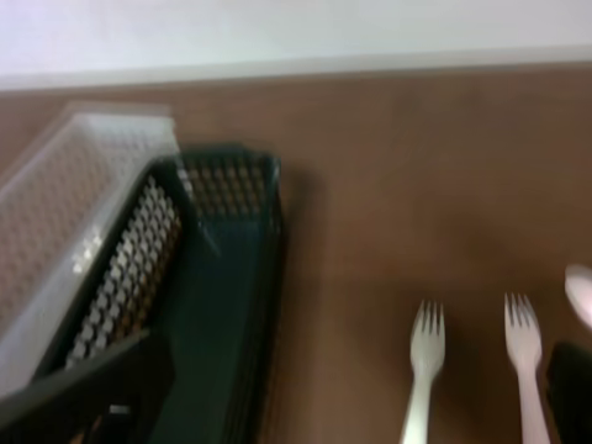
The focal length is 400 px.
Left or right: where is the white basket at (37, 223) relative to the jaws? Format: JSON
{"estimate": "left"}
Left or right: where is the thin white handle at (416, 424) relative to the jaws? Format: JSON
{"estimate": "right"}
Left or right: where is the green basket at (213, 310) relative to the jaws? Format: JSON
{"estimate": "left"}
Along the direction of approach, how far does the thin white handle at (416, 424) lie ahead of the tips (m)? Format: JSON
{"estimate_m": 0.126}
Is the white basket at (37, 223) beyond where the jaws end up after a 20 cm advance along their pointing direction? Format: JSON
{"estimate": true}
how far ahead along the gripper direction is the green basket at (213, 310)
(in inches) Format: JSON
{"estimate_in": 8.6}
